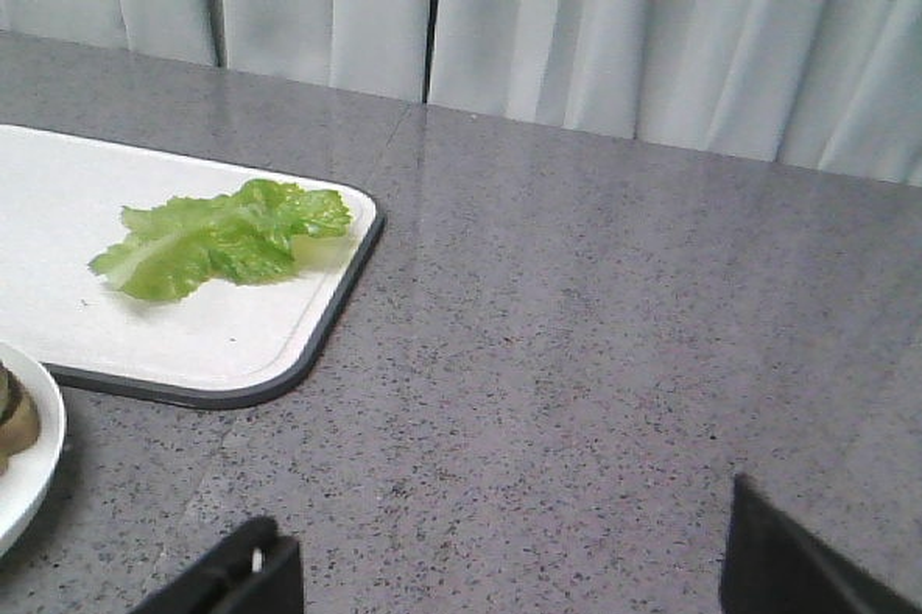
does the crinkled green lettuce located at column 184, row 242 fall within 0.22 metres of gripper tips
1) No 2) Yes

1) No

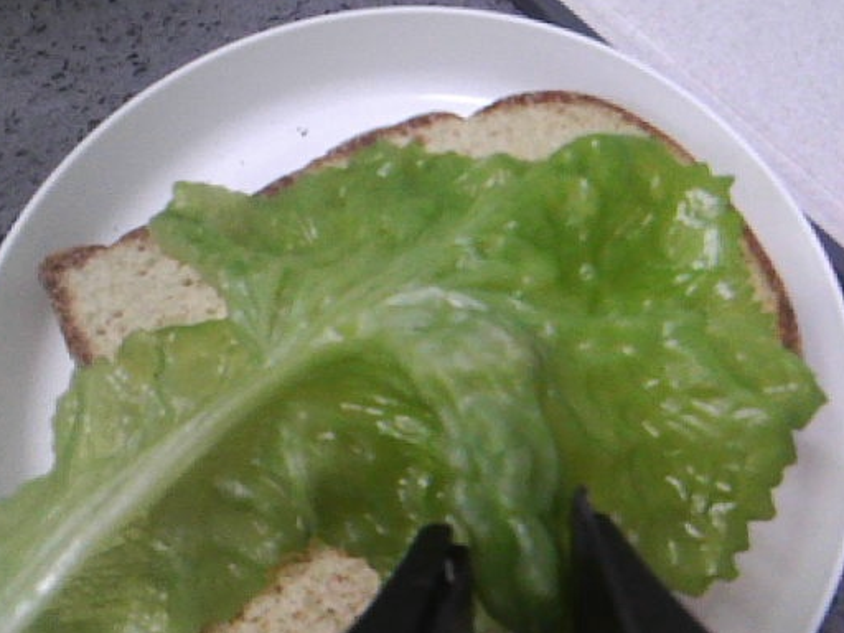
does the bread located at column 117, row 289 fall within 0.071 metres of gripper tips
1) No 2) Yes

1) No

